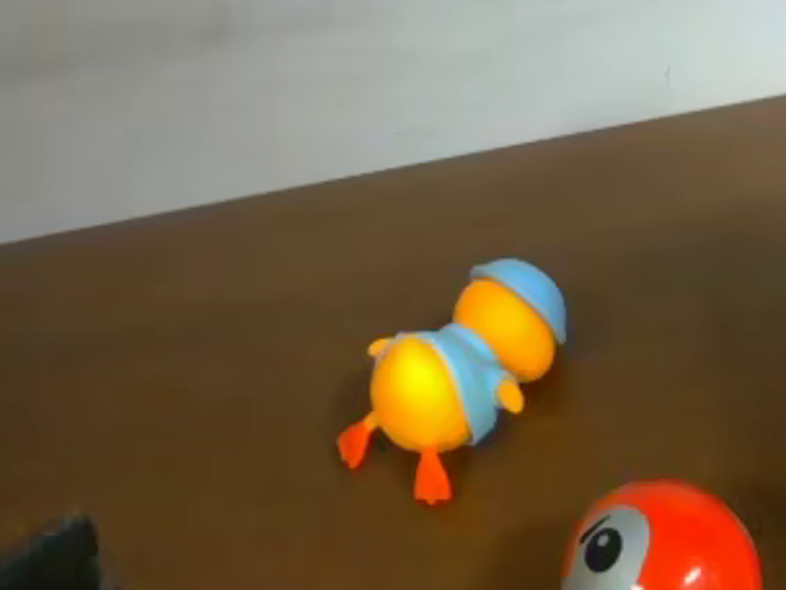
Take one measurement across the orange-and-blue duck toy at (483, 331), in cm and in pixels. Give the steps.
Real size ≈ 10.1 cm
Edge pixels: (393, 442), (534, 270)
Apparent size = √((534 − 393)² + (442 − 270)²) = 222 px
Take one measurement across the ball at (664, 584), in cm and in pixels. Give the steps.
Real size ≈ 5.4 cm
Edge pixels: (564, 584), (758, 584)
Apparent size = 758 − 564 = 194 px
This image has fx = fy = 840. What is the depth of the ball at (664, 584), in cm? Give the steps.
Distance = focal length × real size / apparent size = 840 × 5.4 / 194 = 23.4 cm
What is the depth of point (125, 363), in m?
0.46
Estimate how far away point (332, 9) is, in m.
0.57
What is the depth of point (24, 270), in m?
0.59
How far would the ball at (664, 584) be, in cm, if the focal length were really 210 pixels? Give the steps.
Distance = focal length × real size / apparent size = 210 × 5.4 / 194 = 5.8 cm
